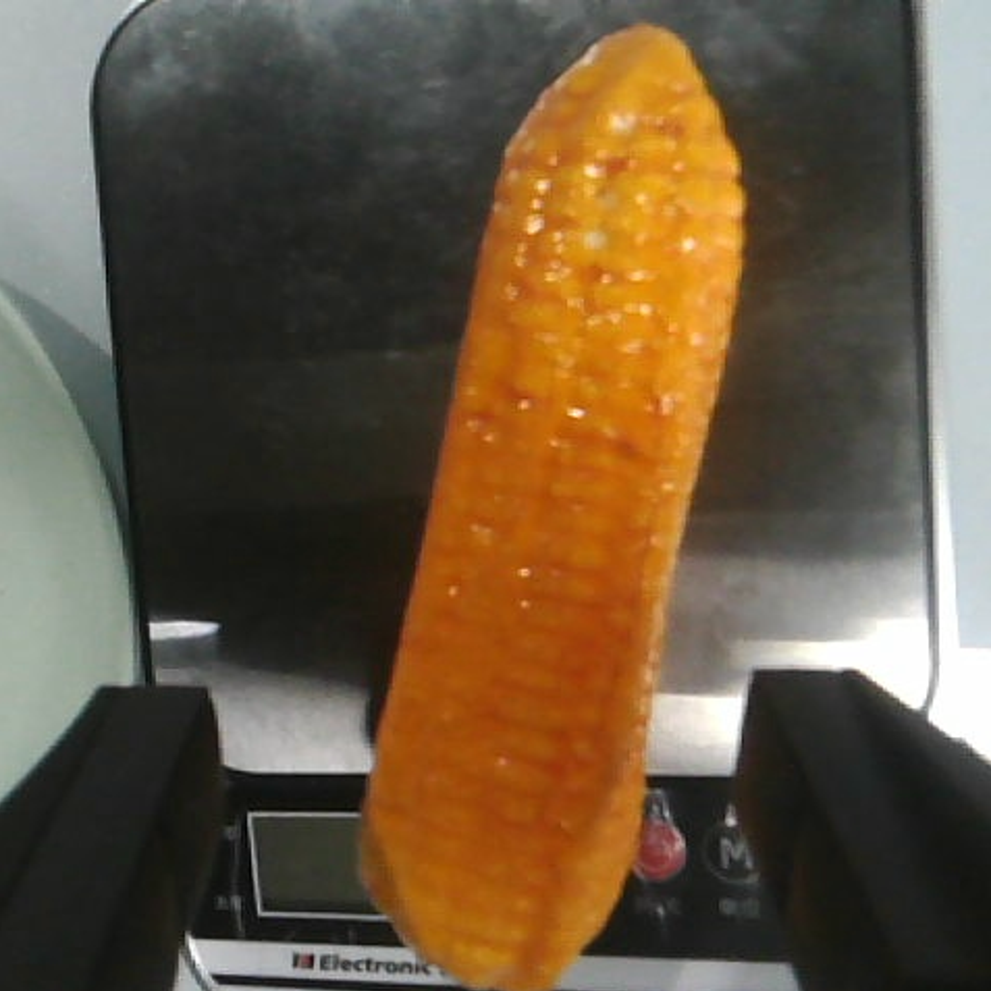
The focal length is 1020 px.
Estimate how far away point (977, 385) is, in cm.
19.8
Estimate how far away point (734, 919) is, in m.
0.19
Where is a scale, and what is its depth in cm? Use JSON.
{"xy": [302, 150], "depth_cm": 17.7}
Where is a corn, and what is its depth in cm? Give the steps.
Location: (510, 769)
Edge pixels: (435, 483), (680, 529)
Span in pixels = √((680 − 435)² + (529 − 483)²) = 249 px
Real span ≈ 3.4 cm
Distance = focal length × real span ÷ span in pixels = 1020 × 3.4 ÷ 249 = 13.9 cm
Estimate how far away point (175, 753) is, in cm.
9.7
